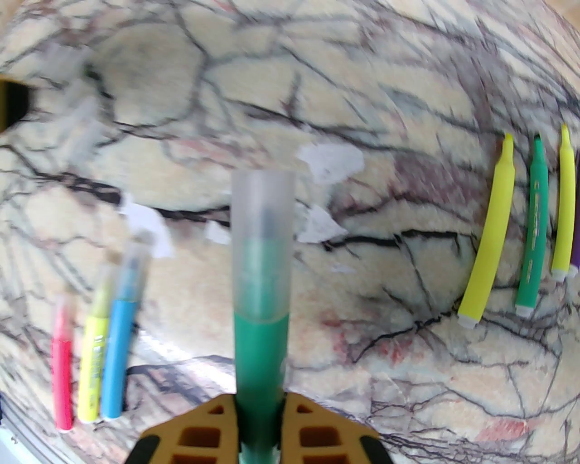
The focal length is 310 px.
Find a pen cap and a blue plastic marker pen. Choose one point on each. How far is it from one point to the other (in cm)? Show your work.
Pen cap: pixel (263, 195), depth ≈ 6.6 cm
Blue plastic marker pen: pixel (136, 260), depth ≈ 17.3 cm
Gap in the image plane ≈ 7.9 cm
Depth gap = 17.3 − 6.6 = 10.7 cm
Straight-line distance = √(gap in the image plane² + depth gap²) = √(7.9² + 10.7²) = 13.3 cm
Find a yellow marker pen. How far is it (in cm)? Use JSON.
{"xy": [476, 295], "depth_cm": 13.0}
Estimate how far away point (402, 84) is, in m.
0.155
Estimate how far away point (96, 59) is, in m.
0.199
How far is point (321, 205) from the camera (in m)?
0.160
